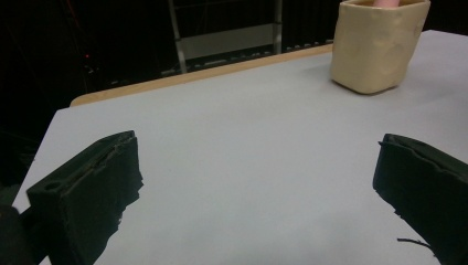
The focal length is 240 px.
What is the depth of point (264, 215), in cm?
18.9
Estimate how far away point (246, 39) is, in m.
1.77
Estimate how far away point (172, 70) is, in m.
1.81
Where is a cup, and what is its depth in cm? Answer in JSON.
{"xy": [378, 46], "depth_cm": 28.9}
